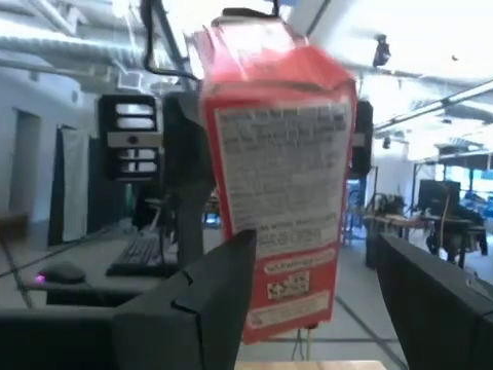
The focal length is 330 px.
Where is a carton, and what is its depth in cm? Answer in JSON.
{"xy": [276, 176], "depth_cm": 10.6}
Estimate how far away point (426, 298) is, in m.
0.07
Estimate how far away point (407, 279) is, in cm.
8.3
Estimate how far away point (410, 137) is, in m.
5.19
